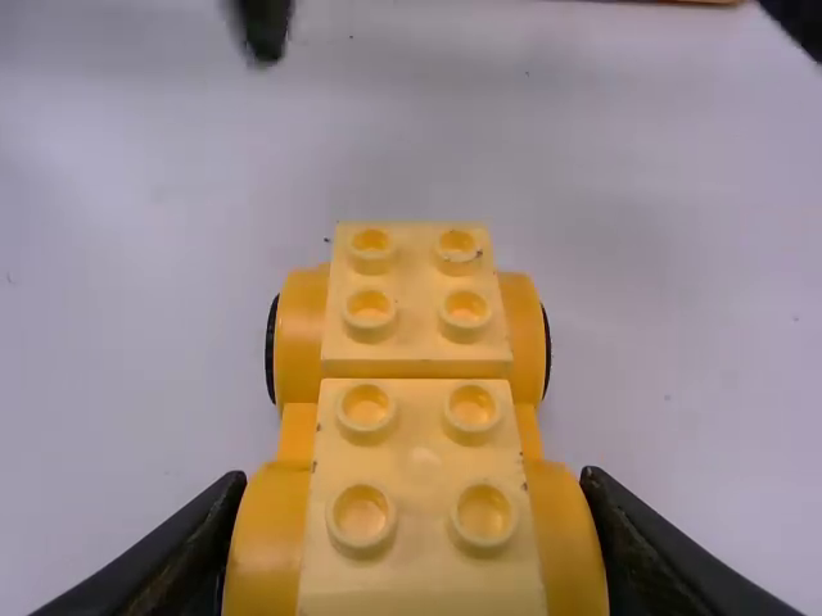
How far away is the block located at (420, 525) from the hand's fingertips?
Around 1.0 in.
